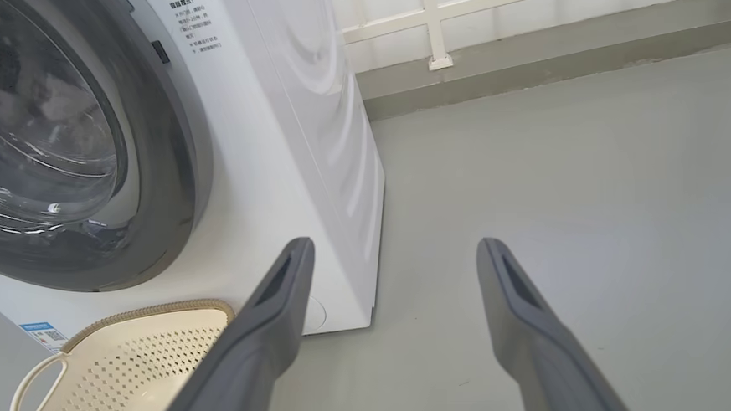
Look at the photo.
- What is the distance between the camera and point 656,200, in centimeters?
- Maybe 61.3 centimeters.
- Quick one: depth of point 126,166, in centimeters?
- That's 40.4 centimeters.
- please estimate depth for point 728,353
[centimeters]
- Roughly 41.5 centimeters from the viewpoint.
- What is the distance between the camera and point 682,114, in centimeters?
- Close to 75.9 centimeters.
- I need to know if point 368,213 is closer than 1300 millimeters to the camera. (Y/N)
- Y
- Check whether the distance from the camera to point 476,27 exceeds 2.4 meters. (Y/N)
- N
